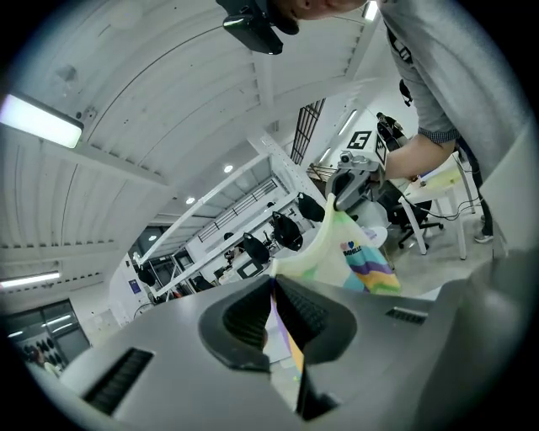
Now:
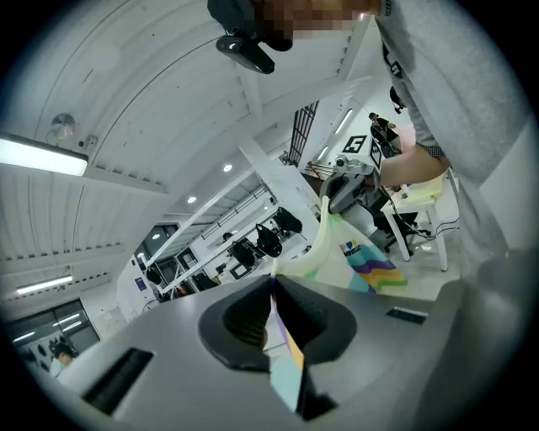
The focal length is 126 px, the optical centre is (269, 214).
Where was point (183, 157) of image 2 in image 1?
[186, 146]
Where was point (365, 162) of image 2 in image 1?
moved
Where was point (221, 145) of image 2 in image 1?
[228, 134]
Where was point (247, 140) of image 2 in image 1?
[256, 129]
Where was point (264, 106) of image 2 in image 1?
[274, 98]
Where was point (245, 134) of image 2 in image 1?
[254, 124]
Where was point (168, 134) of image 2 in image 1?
[173, 116]
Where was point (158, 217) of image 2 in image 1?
[154, 212]
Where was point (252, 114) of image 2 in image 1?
[261, 105]
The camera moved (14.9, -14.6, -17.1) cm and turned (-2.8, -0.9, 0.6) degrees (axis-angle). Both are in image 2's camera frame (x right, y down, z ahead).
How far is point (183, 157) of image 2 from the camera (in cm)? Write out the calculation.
Same point in image 1: (186, 146)
Lens distortion: too large to triangulate
Depth ~ 152.7 cm
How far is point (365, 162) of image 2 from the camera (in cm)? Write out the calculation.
Same point in image 1: it moved, so can't triangulate
Depth ~ 21.8 cm
